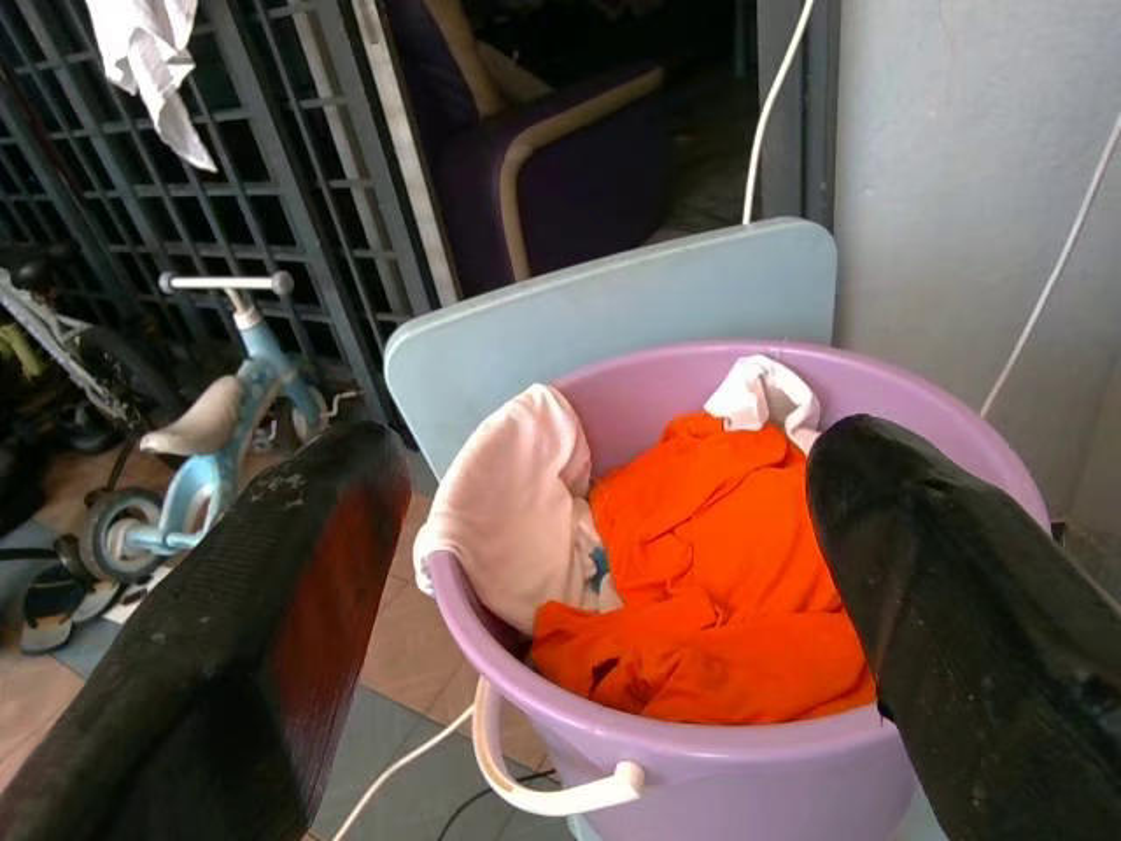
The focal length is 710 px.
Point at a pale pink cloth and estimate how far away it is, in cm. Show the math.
Position in the image: (512, 512)
Edge pixels: (486, 418), (523, 631)
Apparent span = sqrt((523 - 486)**2 + (631 - 418)**2) = 216 px
Physical span ~ 14.6 cm
Distance = focal length * physical span / apparent span = 710 * 14.6 / 216 = 48.0 cm
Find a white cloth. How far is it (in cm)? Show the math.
Position in the image: (761, 389)
Edge pixels: (756, 429), (786, 368)
Apparent span = sqrt((786 - 756)**2 + (429 - 368)**2) = 68 px
Physical span ~ 5.1 cm
Distance = focal length * physical span / apparent span = 710 * 5.1 / 68 = 53.2 cm
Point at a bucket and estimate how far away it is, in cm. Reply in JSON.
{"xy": [831, 778], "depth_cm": 28.5}
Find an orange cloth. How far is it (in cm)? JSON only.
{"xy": [729, 631], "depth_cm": 39.4}
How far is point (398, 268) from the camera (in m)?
1.377
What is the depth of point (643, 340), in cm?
58.1
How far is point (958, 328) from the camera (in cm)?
93.2
